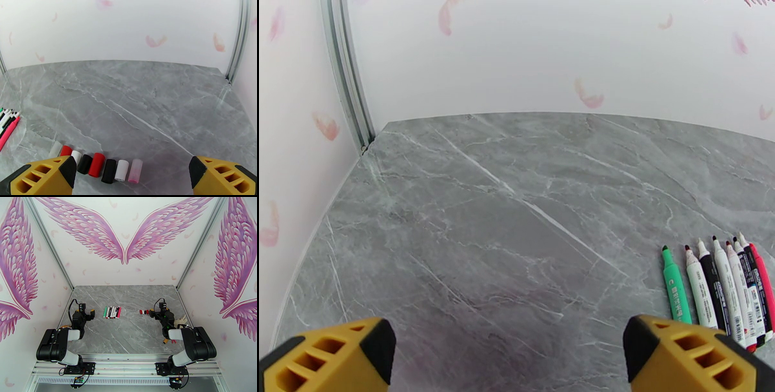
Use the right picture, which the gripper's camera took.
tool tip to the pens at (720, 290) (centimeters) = 20
